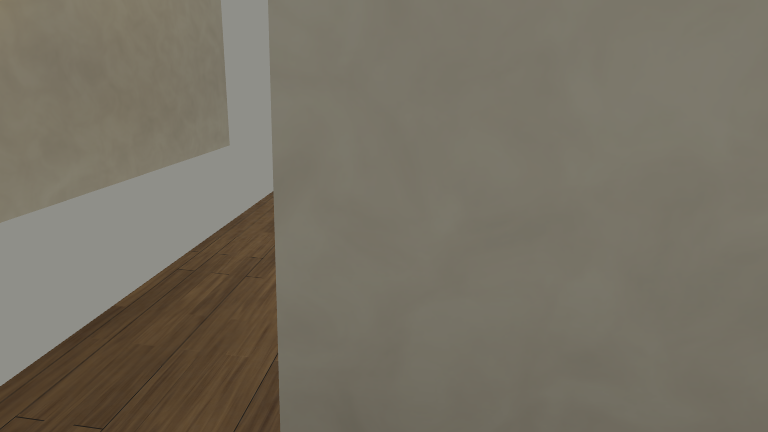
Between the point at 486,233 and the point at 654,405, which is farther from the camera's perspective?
the point at 654,405

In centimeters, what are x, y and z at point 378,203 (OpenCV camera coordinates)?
(-1.5, -3.4, 115.0)

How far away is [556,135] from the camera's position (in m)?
1.042

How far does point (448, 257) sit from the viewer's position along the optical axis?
117.7 centimetres

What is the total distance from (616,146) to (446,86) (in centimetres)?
44.6

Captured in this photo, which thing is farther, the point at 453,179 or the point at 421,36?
the point at 453,179

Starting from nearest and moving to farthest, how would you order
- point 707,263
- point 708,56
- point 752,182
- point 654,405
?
point 708,56, point 752,182, point 707,263, point 654,405

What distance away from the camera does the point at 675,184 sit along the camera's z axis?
41.25 inches

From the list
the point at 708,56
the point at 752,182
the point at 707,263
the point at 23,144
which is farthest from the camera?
the point at 23,144

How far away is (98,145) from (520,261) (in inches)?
202.04

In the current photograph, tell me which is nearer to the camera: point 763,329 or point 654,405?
point 763,329

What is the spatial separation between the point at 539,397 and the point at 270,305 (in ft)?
5.977

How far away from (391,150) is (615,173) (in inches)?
22.44

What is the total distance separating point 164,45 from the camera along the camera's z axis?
5.696 m

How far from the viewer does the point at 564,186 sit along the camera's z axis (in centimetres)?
108.0

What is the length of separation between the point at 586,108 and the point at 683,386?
876 mm

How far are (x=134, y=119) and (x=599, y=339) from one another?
5.730 m

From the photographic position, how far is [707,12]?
92.6 cm

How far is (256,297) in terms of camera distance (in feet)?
8.994

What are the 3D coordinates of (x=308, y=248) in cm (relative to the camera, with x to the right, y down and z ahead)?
(-22.0, 9.5, 121.6)

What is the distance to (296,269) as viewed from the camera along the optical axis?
4.077 feet

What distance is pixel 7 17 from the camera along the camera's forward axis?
3.586 metres

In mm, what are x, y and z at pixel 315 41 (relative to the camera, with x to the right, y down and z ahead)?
(-170, -432, 1035)
